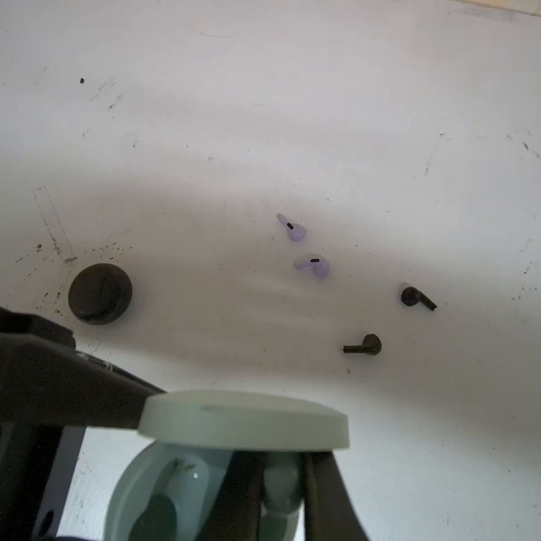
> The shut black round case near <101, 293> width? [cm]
Something like 4.9 cm.
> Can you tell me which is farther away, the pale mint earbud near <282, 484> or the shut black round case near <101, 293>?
The shut black round case sits farther back.
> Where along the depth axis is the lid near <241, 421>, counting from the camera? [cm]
Its depth is about 6.6 cm.
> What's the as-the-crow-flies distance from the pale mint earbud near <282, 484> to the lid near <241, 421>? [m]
It's about 0.022 m.
